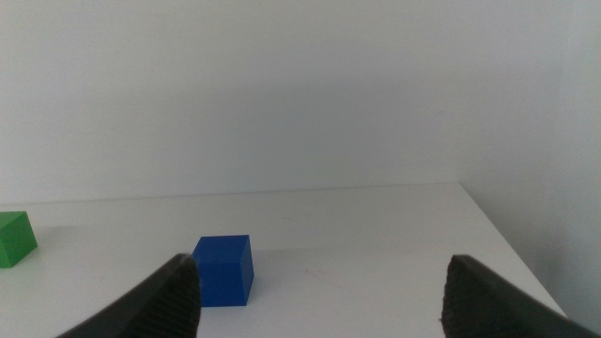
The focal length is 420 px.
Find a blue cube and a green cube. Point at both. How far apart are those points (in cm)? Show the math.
Blue cube: at (222, 254), depth ≈ 40.5 cm
Green cube: at (17, 238), depth ≈ 52.3 cm
Offset across the image ≈ 27.2 cm
Depth offset = 52.3 − 40.5 = 11.8 cm
Total distance = √(offset across the image² + depth offset²) = √(27.2² + 11.8²) = 29.6 cm
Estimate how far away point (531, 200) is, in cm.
66.4
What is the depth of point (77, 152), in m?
0.671
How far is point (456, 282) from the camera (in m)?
0.109
